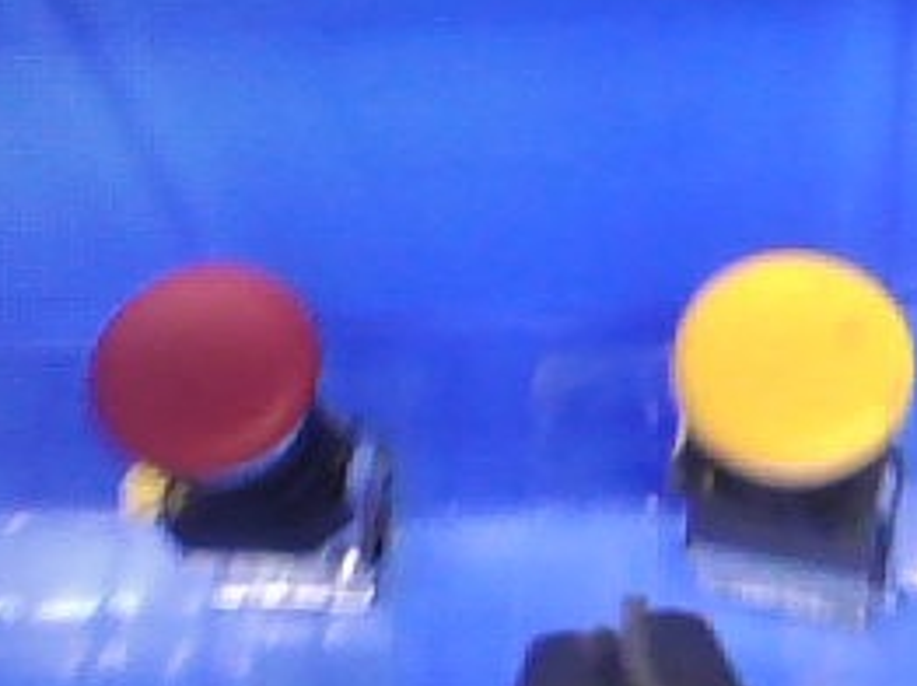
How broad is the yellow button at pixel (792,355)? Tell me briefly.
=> 3.7 cm wide.
